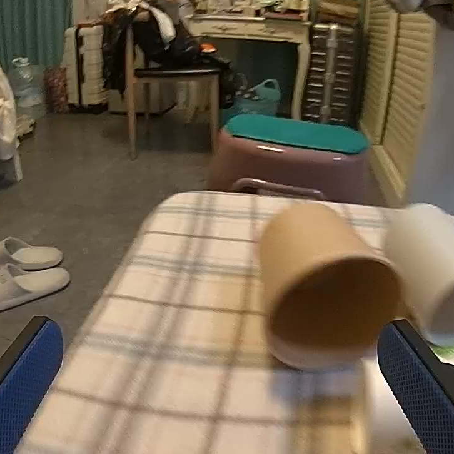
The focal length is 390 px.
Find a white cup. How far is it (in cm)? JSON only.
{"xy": [443, 274], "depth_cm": 17.4}
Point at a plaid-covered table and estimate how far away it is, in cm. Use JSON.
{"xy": [169, 439], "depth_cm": 18.0}
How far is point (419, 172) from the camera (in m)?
1.182
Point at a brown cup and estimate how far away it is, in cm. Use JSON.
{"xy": [323, 283], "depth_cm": 27.9}
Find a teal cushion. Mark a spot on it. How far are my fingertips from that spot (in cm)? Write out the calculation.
Where the fingertips would meet: at (217, 312), depth ~ 13.1 cm
Teal cushion: at (296, 135), depth ~ 79.9 cm
Ahead = object depth - fingertip depth = 79.9 - 13.1 = 66.8 cm
Right of the fingertips ~ 16.5 cm
Down from the fingertips ~ -19.8 cm
Total distance = sqrt(ahead**2 + right**2 + down**2) = sqrt(66.8**2 + 16.5**2 + (-19.8)**2) = 71.6 cm
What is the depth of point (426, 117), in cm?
109.0
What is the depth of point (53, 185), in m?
1.610
